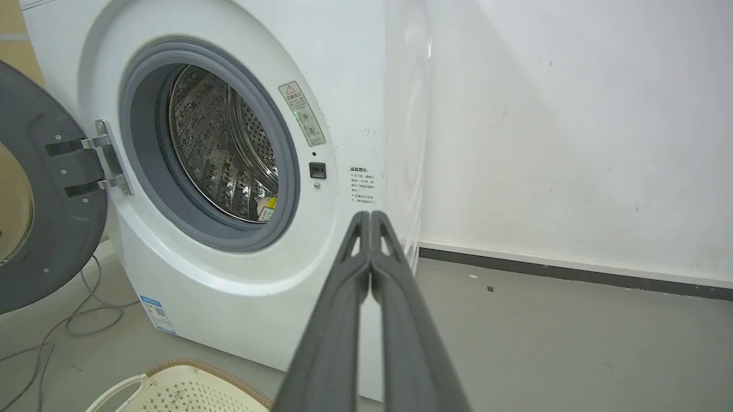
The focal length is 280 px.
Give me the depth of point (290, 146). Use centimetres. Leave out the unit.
37.9
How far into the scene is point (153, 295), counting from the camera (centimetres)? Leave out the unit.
63.0
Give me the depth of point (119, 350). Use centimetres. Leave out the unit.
67.9
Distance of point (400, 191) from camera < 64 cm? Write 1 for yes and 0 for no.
1
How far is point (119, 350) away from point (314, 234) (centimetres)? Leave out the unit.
67.8
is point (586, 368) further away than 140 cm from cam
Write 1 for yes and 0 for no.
0
